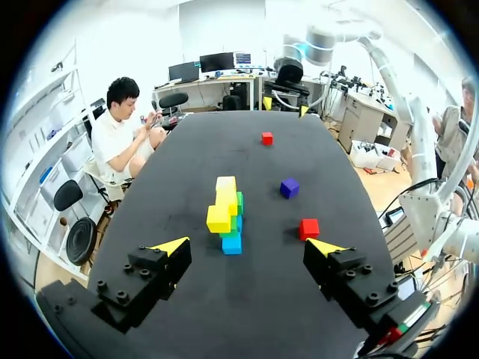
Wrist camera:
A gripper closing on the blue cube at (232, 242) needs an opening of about 3.1 centimeters.
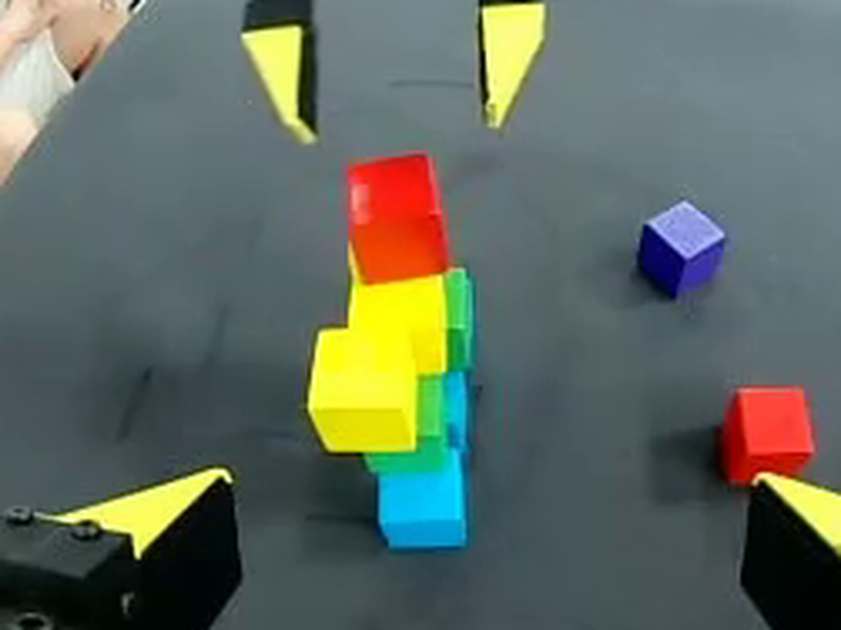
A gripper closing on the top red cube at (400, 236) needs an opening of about 2.9 centimeters.
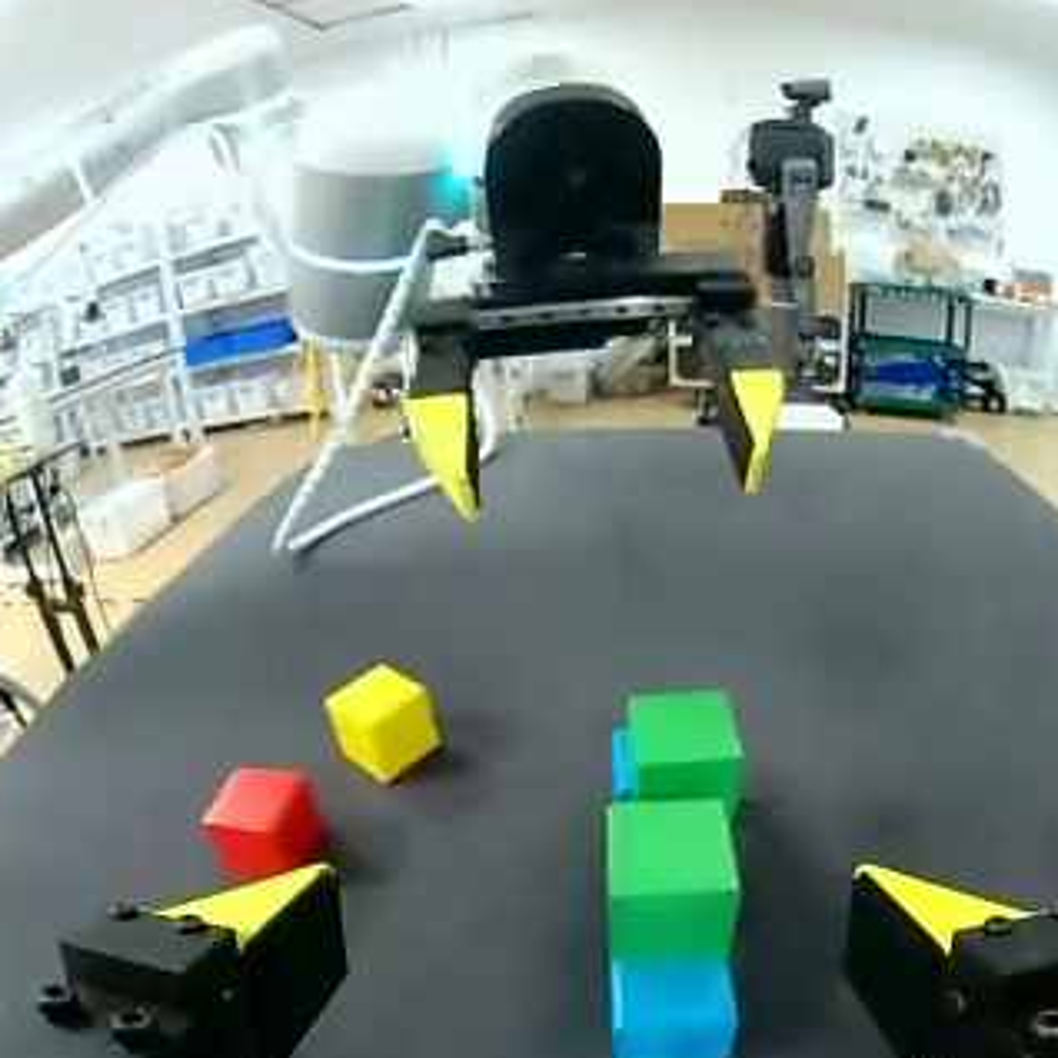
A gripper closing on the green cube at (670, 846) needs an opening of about 2.9 centimeters.
